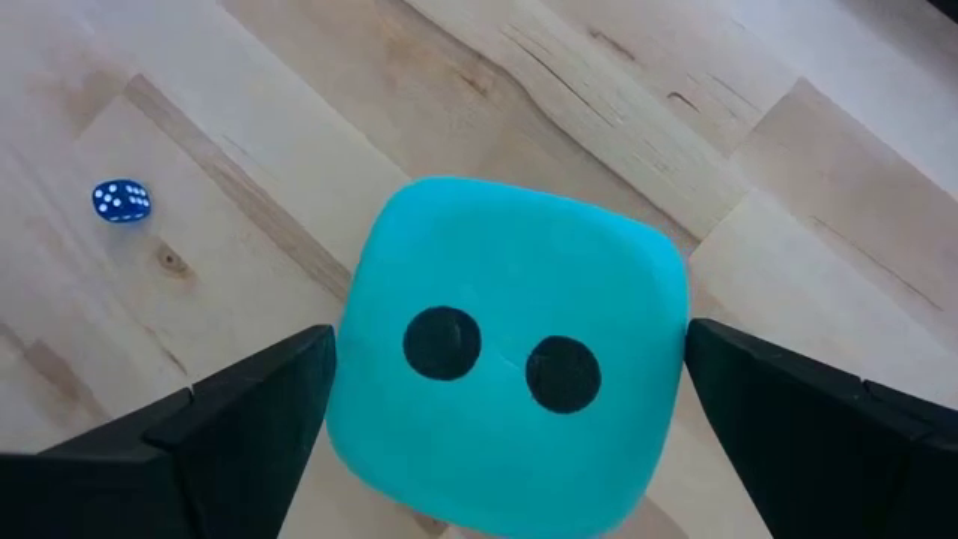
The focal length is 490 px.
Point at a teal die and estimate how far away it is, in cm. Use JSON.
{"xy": [517, 315], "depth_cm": 11.2}
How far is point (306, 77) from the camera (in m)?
0.201
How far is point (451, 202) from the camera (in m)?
0.116
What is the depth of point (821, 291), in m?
0.183
